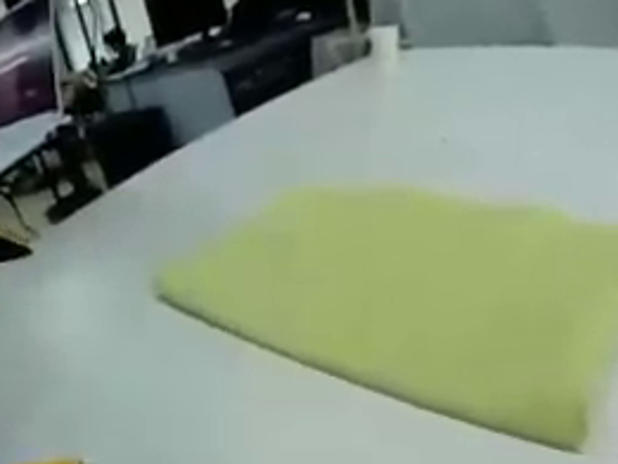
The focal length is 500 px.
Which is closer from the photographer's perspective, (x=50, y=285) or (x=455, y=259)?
(x=455, y=259)

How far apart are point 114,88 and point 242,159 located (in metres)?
2.541

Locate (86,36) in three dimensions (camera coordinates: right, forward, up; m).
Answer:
(-2.823, 5.508, 2.422)

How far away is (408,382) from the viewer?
281mm

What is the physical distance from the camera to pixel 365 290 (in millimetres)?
368

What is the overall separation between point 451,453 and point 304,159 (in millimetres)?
481

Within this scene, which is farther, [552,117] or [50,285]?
[552,117]

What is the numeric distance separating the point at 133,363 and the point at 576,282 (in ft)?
1.099

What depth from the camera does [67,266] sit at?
57.2 centimetres

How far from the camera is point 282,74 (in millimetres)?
2505

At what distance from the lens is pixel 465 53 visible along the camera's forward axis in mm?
1041

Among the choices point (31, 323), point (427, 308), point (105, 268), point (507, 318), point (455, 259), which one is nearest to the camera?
point (507, 318)

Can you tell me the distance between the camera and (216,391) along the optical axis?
1.058 ft

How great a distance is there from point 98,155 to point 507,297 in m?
2.932

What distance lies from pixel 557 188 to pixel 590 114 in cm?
22.7

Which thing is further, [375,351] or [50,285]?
[50,285]

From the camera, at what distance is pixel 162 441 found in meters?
0.292

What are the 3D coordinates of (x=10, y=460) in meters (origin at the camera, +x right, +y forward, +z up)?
(-0.231, 0.303, -0.167)

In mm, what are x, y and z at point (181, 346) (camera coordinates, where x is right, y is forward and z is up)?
(-101, 376, -88)

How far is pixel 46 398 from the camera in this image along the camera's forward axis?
357mm

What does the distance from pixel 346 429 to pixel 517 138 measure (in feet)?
1.427

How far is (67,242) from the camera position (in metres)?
0.644

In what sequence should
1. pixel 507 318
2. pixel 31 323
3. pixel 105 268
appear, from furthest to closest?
pixel 105 268 > pixel 31 323 > pixel 507 318
